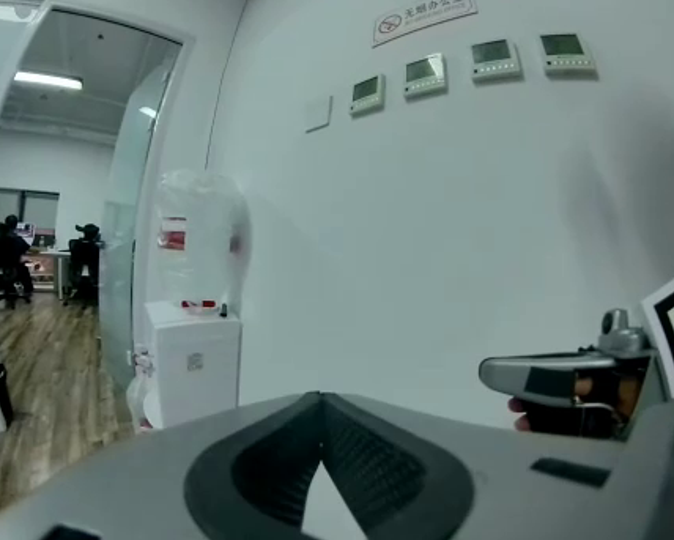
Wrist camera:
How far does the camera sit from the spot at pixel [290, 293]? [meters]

0.619

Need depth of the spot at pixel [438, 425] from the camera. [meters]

0.073

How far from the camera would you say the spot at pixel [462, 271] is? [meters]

0.360

